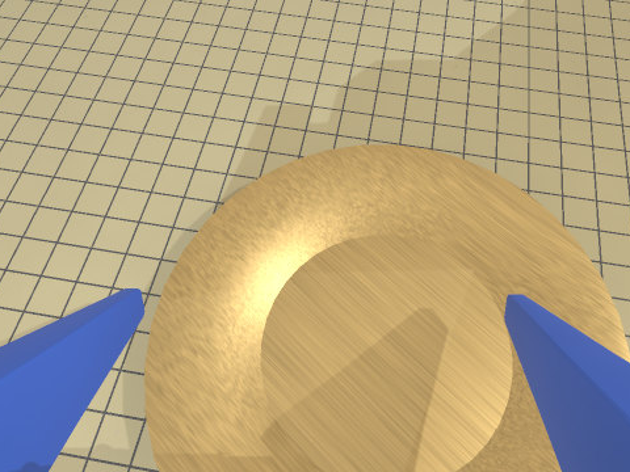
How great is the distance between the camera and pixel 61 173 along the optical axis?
0.614 ft

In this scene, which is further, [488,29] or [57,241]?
[488,29]

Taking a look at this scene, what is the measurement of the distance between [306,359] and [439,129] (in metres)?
0.11

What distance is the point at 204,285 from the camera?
0.15 m

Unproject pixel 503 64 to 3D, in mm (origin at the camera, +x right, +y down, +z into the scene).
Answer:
(83, -75, 202)

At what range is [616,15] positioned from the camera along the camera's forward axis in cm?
21.2

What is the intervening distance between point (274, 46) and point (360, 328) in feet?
0.44

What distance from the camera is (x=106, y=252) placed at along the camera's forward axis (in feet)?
0.56

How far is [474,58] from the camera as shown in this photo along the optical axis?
204 mm

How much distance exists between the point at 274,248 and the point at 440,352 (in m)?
0.06

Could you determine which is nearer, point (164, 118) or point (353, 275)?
point (353, 275)

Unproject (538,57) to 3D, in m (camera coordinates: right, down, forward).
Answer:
(0.100, -0.080, 0.203)

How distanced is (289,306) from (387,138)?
0.08 m

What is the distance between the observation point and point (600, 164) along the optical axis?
17.7cm

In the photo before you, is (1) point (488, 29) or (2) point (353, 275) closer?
(2) point (353, 275)

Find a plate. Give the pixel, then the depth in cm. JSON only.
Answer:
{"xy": [364, 321], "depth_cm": 15.2}

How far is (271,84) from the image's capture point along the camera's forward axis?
20.2 cm

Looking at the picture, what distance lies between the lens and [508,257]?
152 mm
